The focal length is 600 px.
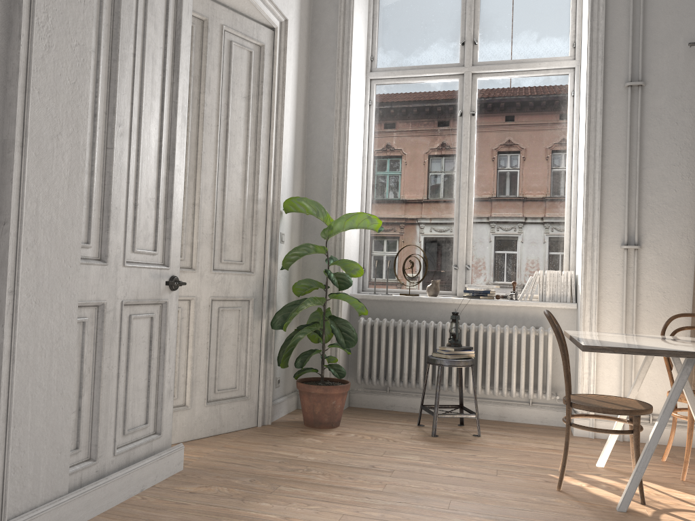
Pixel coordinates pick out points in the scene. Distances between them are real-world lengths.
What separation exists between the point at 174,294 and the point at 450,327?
2079mm

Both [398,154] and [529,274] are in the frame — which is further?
[398,154]

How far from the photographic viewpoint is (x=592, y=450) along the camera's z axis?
3.90 meters

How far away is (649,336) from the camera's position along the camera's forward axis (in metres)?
3.56

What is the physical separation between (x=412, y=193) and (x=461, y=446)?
224 cm

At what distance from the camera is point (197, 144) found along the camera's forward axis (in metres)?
3.80

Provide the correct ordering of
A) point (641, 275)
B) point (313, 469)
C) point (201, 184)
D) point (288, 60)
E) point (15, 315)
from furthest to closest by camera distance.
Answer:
1. point (288, 60)
2. point (641, 275)
3. point (201, 184)
4. point (313, 469)
5. point (15, 315)

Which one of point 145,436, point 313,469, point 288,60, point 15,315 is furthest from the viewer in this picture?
point 288,60

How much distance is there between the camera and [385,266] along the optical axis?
17.2 ft

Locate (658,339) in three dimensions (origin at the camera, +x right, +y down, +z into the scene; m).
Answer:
(1.70, 0.41, 3.30)

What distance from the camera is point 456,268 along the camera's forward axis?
506 centimetres

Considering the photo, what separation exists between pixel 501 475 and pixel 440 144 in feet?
9.46

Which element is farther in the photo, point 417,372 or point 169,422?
point 417,372

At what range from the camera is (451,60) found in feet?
17.0

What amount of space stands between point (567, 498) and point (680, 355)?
91 centimetres

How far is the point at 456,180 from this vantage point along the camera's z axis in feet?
16.7

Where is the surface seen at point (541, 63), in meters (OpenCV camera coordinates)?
(1.58, -1.66, 4.92)

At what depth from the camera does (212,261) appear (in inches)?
152

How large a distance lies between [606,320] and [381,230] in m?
1.73

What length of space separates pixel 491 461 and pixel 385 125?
3002 millimetres

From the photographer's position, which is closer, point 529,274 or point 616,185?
point 616,185

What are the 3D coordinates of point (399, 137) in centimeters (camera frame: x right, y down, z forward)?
(45, -112, 526)

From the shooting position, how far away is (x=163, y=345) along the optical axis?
121 inches
